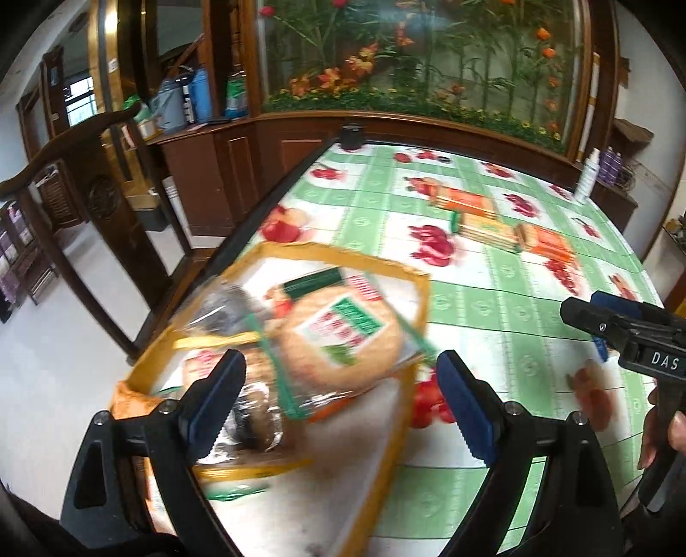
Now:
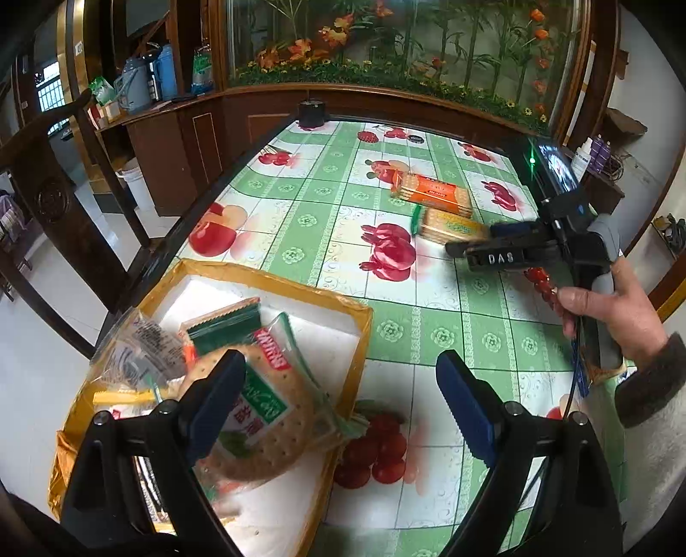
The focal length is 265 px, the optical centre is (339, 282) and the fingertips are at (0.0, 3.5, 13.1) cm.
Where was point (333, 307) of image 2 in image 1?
[397, 276]
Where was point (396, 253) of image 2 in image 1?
[439, 246]
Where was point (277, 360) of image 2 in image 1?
[371, 294]
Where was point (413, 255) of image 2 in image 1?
[452, 248]
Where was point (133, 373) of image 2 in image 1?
[226, 320]
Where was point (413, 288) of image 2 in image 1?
[454, 271]
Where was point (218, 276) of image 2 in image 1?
[294, 255]
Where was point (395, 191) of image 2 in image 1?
[432, 201]
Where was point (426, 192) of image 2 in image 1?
[458, 200]
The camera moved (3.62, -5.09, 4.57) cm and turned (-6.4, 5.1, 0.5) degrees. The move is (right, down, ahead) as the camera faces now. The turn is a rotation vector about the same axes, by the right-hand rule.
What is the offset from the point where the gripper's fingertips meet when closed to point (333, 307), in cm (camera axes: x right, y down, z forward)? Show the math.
Same point in image 1: (397, 276)
Lens distortion: small
Corrected for the turn = (397, 276) rotated by (6.4, -5.1, -0.5) degrees = (373, 246)
Parallax in y = 246 - 307 = -61 px
Pixels from centre = 246 - 282 = -36 px
Depth = (focal length · move down - pixels from centre · move ahead) / parallax = (265 · (-5.09) - (-36) · 4.57) / (-61) = (-1348.85 - (-164.52)) / (-61) = -1184.33 / (-61) = 19.4 cm
Right of the camera = (x - centre x) · depth / focal length = (333 - 339) · 19.4 / 265 = -0.4 cm
Down from the camera = (y - centre y) · depth / focal length = (307 - 282) · 19.4 / 265 = 1.8 cm
Offset = (right, down, depth) - fingertips = (-0.4, 1.8, 19.4) - (0.0, 3.5, 13.1) = (-0.4, -1.7, 6.3) cm
Between the fingers? no
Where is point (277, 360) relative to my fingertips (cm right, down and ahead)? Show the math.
Same point in image 1: (371, 294)
Lens distortion: small
Corrected for the turn = (371, 294) rotated by (6.4, -5.1, -0.5) degrees = (347, 264)
Parallax in y = 264 - 360 = -96 px
Pixels from centre = 264 - 282 = -18 px
Depth = (focal length · move down - pixels from centre · move ahead) / parallax = (265 · (-5.09) - (-18) · 4.57) / (-96) = (-1348.85 - (-82.26)) / (-96) = -1266.59 / (-96) = 13.2 cm
Right of the camera ≈ -3.3 cm
Down from the camera ≈ 4.1 cm
Offset = (right, down, depth) - fingertips = (-3.3, 4.1, 13.2) - (0.0, 3.5, 13.1) = (-3.3, 0.6, 0.1) cm
Between the fingers? maybe
